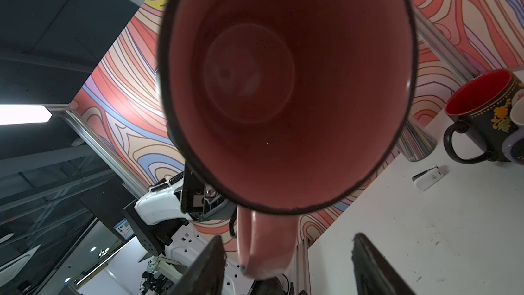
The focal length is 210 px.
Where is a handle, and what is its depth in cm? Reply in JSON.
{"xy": [264, 247], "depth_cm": 8.3}
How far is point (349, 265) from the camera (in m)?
0.485
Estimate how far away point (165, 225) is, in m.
0.438
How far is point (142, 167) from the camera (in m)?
0.774
